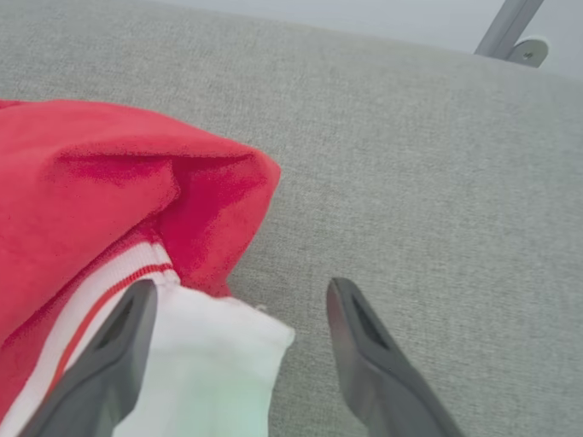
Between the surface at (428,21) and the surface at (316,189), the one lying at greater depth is the surface at (428,21).
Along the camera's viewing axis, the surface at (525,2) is 50.4cm out.
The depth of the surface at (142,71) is 27.4cm.
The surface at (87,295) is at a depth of 12.1cm.
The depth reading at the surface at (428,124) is 30.0cm.
